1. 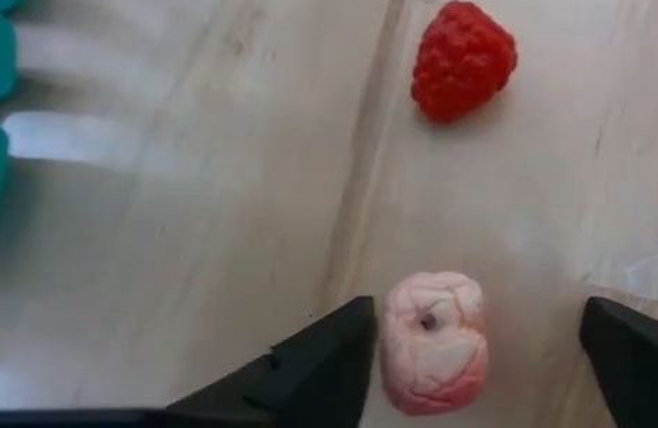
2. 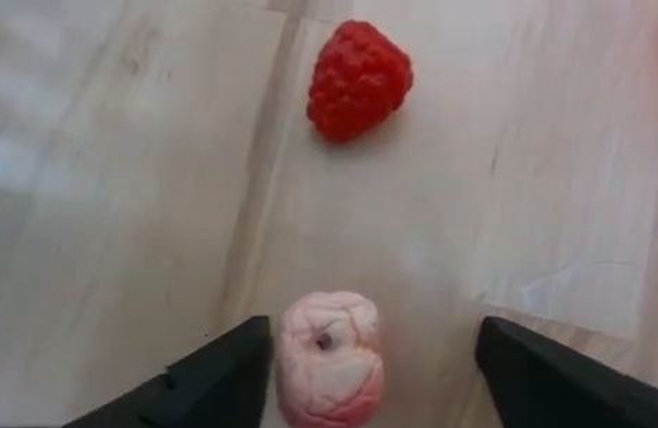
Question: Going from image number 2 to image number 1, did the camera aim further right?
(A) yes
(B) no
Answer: B

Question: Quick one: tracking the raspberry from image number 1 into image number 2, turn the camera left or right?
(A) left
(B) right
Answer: A

